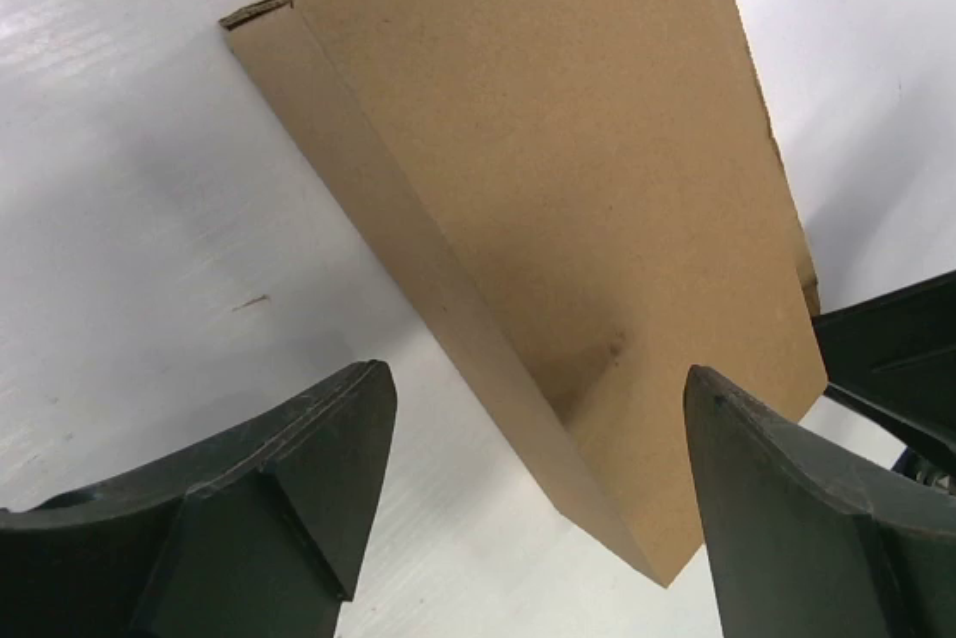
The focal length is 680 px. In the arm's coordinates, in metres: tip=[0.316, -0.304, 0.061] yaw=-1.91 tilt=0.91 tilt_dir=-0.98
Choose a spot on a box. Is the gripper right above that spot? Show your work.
Box: at (568, 159)
Spot straight below the gripper: (531, 371)
Error right in the image ≈ 0.007 m
Error up in the image ≈ 0.046 m
Image right, in the arm's axes = (cos(yaw), sin(yaw)) = (cos(-1.91), sin(-1.91)) = (-0.333, -0.943)
Image up, in the arm's axes = (-sin(yaw), cos(yaw)) = (0.943, -0.333)
Move = error right × image right + error up × image up = 0.007 × (-0.333, -0.943) + 0.046 × (0.943, -0.333) = (0.041, -0.022) m
New position = tip + move = (0.316, -0.304) + (0.041, -0.022) = (0.357, -0.326) m
Distance to move = √(0.041² + (-0.022)²) = 0.047 m
Lined up (within 0.02 m)? 0.047 ≥ 0.02, so no
